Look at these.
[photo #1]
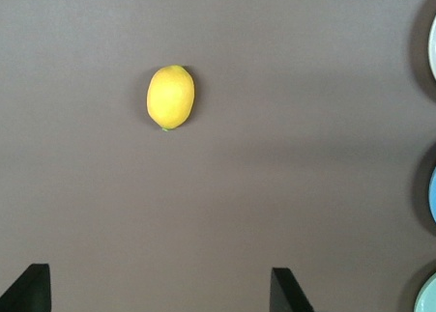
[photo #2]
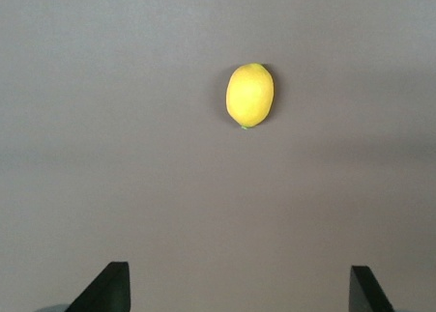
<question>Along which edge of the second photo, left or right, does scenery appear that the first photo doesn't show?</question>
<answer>Left</answer>
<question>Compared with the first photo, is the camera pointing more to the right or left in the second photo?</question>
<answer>Left</answer>
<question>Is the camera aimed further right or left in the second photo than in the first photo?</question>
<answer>Left</answer>
